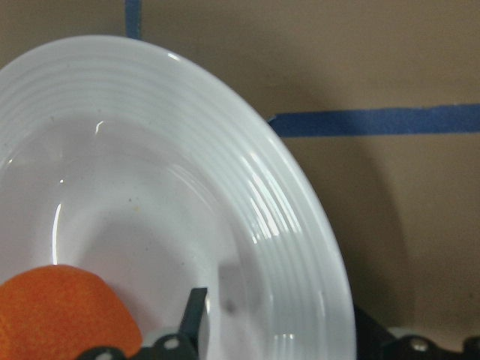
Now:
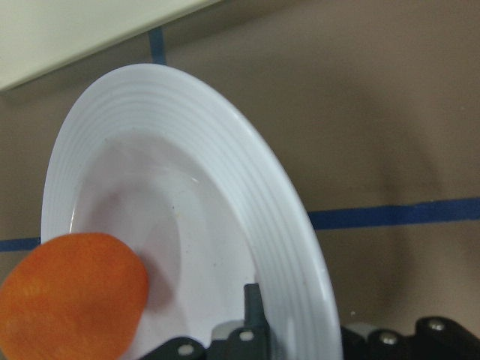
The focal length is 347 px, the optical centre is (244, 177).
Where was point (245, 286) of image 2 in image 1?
moved
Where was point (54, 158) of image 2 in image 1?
out of view
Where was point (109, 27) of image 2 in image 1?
out of view
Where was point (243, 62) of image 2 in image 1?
out of view
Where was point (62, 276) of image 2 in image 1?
out of view
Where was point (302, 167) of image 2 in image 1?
[293, 51]
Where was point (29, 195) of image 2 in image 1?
out of view
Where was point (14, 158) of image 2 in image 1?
out of view
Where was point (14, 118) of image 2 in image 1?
out of view
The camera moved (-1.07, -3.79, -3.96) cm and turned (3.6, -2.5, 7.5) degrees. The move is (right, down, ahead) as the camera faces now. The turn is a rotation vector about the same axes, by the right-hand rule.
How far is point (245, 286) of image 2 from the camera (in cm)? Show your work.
Same point in image 1: it moved, so can't triangulate
Estimated depth ~ 14.7 cm
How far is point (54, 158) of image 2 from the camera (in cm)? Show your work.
Same point in image 1: out of view, so can't triangulate
Estimated depth ~ 23.7 cm
